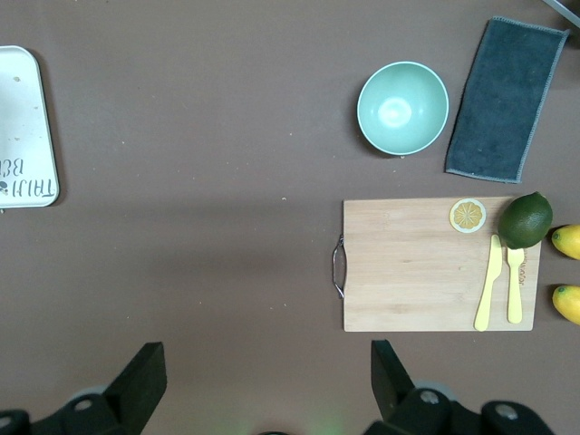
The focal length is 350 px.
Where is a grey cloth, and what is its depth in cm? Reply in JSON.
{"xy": [518, 53], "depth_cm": 53.6}
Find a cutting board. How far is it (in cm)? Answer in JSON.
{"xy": [415, 271], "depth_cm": 60.4}
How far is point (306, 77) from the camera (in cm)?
56.2
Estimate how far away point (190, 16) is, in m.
0.554
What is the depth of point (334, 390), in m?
0.659
